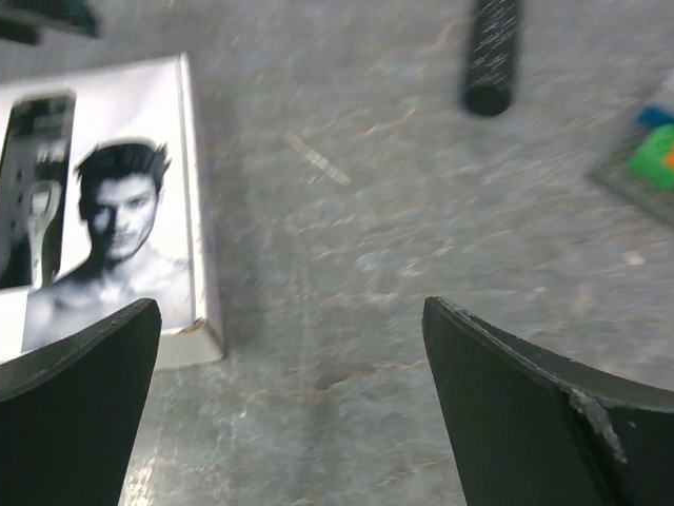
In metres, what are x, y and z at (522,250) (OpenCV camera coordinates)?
(0.126, -0.002, 0.323)

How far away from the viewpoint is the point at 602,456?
0.07 metres

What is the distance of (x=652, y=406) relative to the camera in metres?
0.06

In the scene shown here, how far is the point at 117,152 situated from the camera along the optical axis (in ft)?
0.90

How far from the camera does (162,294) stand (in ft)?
0.76

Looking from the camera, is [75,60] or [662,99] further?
[75,60]

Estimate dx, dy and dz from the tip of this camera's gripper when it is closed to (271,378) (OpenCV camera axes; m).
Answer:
(-0.025, 0.059, 0.126)

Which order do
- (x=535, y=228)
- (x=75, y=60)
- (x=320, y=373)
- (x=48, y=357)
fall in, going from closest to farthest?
(x=48, y=357) → (x=320, y=373) → (x=535, y=228) → (x=75, y=60)

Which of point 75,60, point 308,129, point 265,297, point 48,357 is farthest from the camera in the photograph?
point 75,60

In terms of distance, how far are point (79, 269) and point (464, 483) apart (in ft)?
0.71

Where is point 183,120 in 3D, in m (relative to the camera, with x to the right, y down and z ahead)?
(-0.100, -0.087, 0.289)

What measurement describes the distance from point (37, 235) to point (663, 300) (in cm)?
38.7

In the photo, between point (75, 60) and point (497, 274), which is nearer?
point (497, 274)

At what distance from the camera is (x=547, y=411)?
81 millimetres

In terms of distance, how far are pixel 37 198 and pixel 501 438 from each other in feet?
0.91

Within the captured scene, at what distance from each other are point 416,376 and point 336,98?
0.24m

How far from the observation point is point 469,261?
1.039 feet

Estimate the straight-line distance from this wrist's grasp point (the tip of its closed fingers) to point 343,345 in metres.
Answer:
0.14

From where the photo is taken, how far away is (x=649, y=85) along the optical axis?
0.40 m

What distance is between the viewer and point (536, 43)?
42.3 centimetres

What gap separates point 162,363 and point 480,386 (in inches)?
8.30

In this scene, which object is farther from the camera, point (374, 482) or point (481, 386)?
point (374, 482)

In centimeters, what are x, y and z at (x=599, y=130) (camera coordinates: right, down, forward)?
(20.6, -9.7, 37.7)

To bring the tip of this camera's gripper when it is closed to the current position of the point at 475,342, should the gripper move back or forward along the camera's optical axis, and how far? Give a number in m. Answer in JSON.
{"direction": "back", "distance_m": 0.038}

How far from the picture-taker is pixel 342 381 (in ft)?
0.90

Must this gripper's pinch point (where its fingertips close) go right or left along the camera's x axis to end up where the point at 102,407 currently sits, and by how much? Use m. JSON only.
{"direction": "left", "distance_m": 0.039}

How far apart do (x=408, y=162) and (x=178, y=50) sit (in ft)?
0.79
